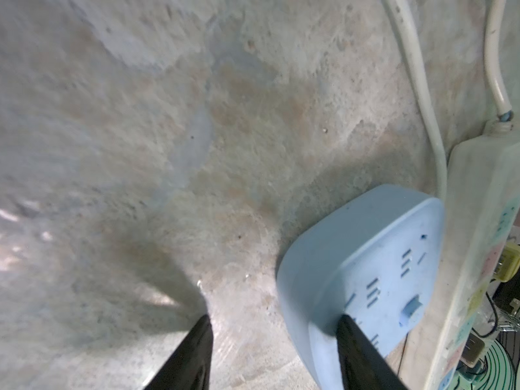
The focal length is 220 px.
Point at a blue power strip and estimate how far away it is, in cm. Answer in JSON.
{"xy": [354, 249], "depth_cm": 9.2}
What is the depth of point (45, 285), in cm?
6.4
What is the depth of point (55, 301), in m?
0.066
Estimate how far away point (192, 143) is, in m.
0.071
